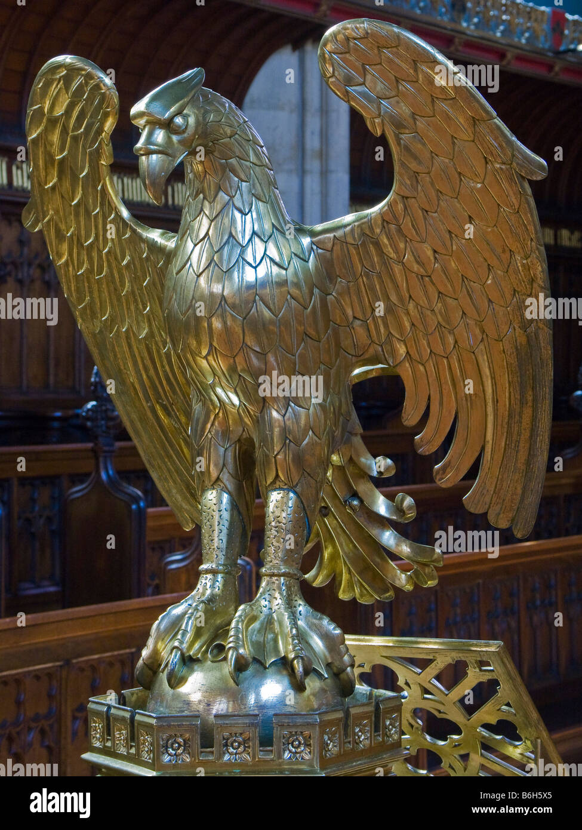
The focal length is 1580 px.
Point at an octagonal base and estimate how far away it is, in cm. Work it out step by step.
Position in the image: (245, 738)
Edge pixels: (91, 741), (399, 736)
Apparent size = √((399 - 91)² + (741 - 736)²) = 308 px
Actual size ≈ 31.1 cm
Depth = focal length × actual size / apparent size = 1580 × 31.1 / 308 = 159.5 cm
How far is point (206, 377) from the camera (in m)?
1.715
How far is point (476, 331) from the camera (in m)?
1.701
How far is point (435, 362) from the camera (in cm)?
171.8
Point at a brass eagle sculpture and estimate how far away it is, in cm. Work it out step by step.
Position in the image: (302, 329)
Edge pixels: (197, 70), (352, 687)
Apparent size = √((352 - 197)² + (687 - 70)²) = 636 px
Actual size ≈ 68.9 cm
Depth = focal length × actual size / apparent size = 1580 × 68.9 / 636 = 171.2 cm
